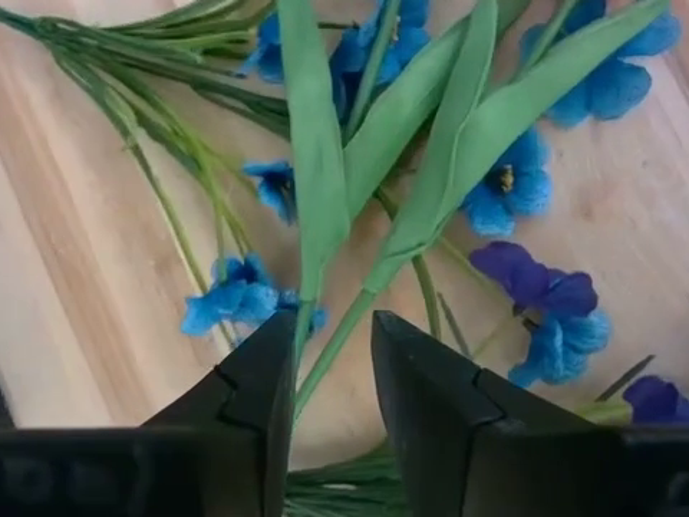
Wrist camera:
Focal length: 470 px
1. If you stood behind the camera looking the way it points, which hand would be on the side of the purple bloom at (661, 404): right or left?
Right.
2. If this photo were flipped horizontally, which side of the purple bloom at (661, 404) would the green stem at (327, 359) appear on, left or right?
Right.
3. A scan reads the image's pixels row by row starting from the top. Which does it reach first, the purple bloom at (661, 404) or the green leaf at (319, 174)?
The green leaf.
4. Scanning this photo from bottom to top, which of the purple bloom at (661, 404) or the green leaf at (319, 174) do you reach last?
The green leaf.
